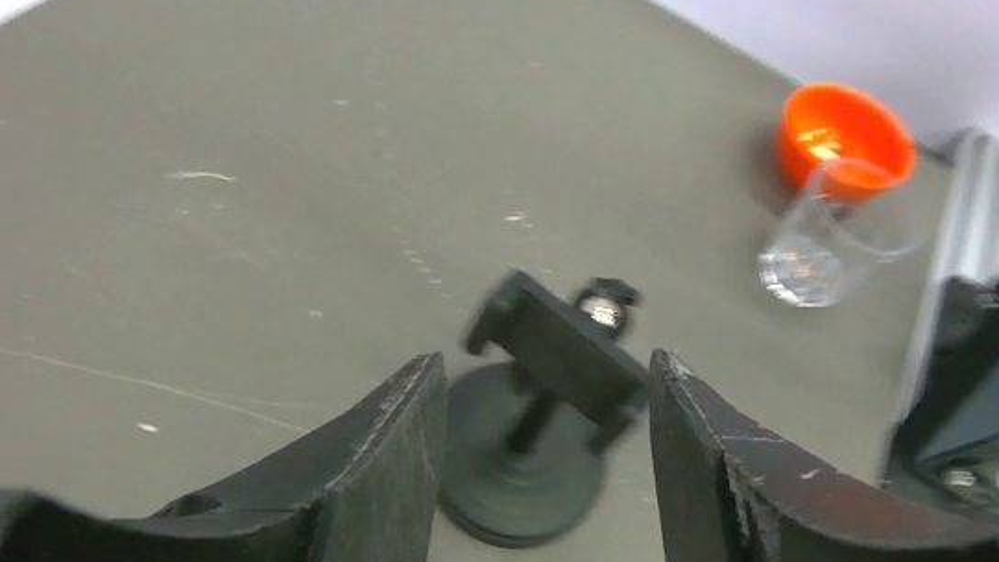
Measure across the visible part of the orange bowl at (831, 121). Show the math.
Real span ~ 11.6 cm
Edges: (780, 130), (915, 154)
Apparent span = sqrt((915 - 780)**2 + (154 - 130)**2) = 137 px
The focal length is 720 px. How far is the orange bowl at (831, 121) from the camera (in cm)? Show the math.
Depth = focal length * real span / apparent span = 720 * 11.6 / 137 = 61.0 cm
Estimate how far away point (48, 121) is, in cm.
48.6
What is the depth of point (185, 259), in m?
0.456
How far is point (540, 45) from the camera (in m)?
0.649
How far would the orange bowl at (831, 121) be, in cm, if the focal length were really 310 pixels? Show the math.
Depth = focal length * real span / apparent span = 310 * 11.6 / 137 = 26.2 cm
